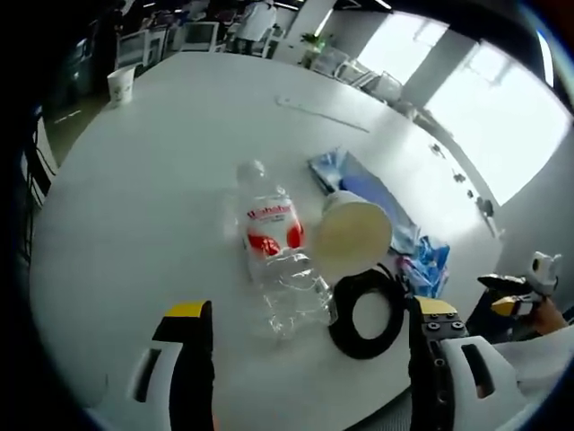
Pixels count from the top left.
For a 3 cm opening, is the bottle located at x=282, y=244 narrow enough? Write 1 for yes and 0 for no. 0
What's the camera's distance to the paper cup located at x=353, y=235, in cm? 16.2 cm.
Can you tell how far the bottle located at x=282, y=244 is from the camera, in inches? 5.6 in.
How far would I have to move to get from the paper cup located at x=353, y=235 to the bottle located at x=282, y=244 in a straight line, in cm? 6.3 cm.
